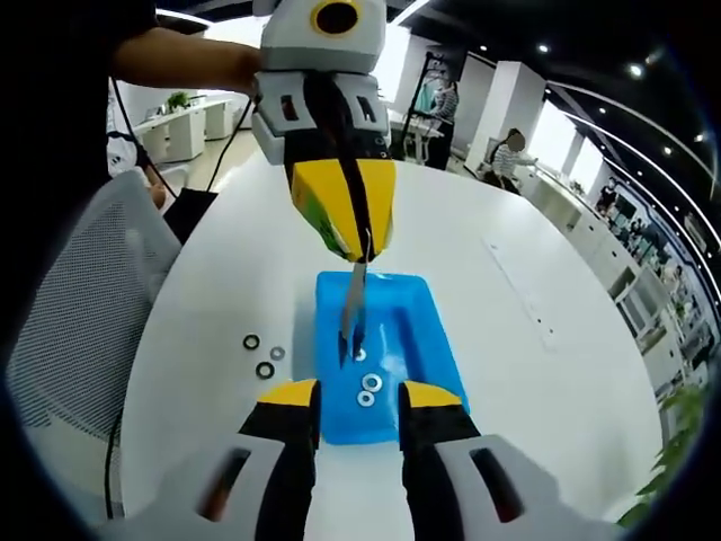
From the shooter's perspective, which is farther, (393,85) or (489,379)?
(393,85)

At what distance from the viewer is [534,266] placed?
0.466 m

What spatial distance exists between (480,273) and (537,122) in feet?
15.828

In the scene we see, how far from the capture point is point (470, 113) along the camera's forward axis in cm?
320.7

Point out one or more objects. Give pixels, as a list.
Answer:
- mesh chair (79,327)

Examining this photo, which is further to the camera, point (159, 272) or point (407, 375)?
point (159, 272)

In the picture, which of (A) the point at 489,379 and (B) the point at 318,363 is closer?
(B) the point at 318,363

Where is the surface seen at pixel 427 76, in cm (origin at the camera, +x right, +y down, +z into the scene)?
(53.1, -161.4, 136.8)

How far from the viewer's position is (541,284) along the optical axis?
1.374ft

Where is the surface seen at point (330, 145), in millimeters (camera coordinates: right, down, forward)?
(-15, -62, 101)

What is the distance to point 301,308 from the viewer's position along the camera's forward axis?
0.896ft

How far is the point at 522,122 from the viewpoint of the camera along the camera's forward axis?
2806 mm

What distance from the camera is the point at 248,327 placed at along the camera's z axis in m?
0.238

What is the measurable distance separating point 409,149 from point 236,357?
2513mm

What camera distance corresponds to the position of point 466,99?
10.010ft

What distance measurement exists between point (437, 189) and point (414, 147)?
1848mm

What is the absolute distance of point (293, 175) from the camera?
3.79 inches

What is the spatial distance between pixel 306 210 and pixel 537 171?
11.593 feet
